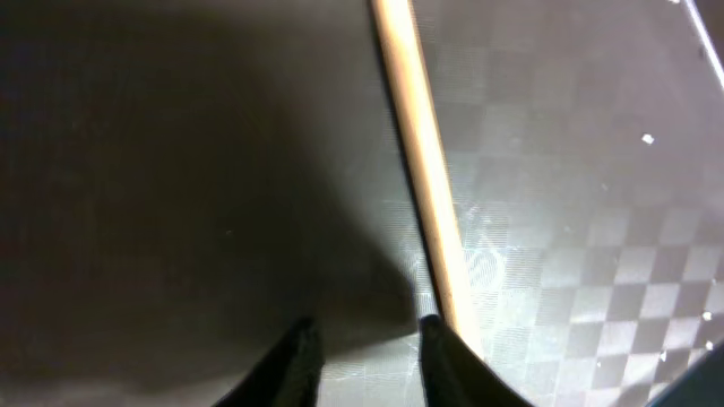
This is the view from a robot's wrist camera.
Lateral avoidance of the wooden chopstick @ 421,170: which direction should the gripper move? Left.
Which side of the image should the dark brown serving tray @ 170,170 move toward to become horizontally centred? Right.
